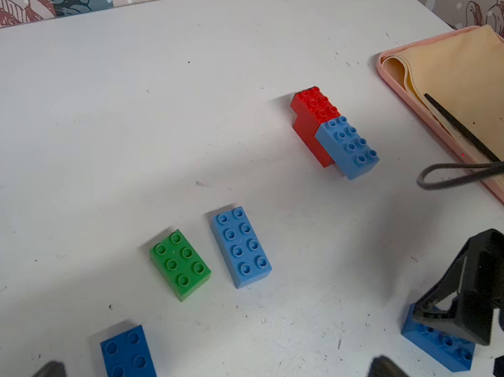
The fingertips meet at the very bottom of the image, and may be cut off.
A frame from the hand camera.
| gripper advance to level with the dark blue six-stud plastic brick seen at (129, 370) (inches) | 3.4 |
| the red plastic brick seen at (314, 105) offset from fingertips (inches) | right by 4.5, then up by 0.4, then forward by 11.6 |
| the dark blue six-stud plastic brick seen at (129, 370) lateral offset from the fingertips (inches) | left by 2.4 |
